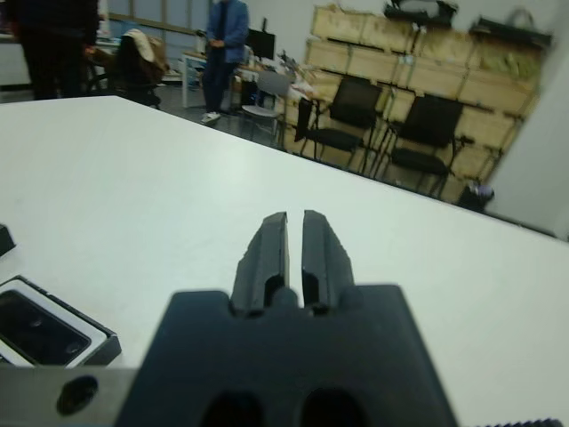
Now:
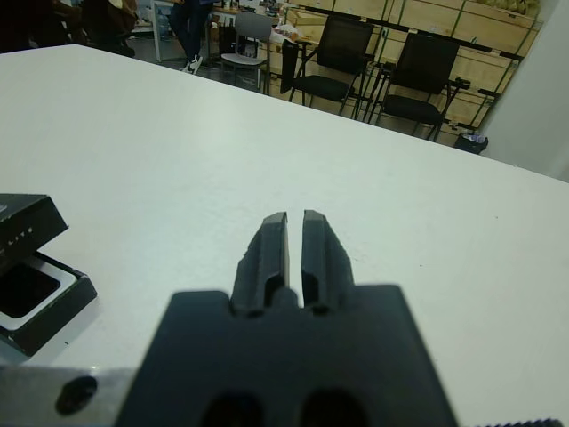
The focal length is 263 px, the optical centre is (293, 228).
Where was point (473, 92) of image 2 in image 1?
[478, 147]
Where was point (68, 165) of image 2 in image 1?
[102, 215]
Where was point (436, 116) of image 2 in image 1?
[443, 168]
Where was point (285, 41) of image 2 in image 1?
[301, 98]
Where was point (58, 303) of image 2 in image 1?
[89, 361]
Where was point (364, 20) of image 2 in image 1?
[374, 82]
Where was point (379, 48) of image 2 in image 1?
[387, 106]
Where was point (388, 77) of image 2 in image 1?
[396, 132]
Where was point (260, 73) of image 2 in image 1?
[277, 123]
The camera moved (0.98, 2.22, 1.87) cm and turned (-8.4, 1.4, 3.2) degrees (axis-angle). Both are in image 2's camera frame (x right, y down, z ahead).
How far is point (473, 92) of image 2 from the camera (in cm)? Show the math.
Same point in image 1: (478, 147)
Lens distortion: small
Corrected for the turn = (478, 147) rotated by (8.4, -1.4, -3.2) degrees = (473, 94)
Shift in y = 94 - 92 = 2 px, too small to triangulate
Estimated depth: about 228.0 cm
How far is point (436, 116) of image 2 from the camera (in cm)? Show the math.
Same point in image 1: (443, 168)
Lens distortion: small
Corrected for the turn = (443, 168) rotated by (8.4, -1.4, -3.2) degrees = (437, 118)
Shift in y = 118 - 116 = 2 px, too small to triangulate
Estimated depth: about 203.7 cm
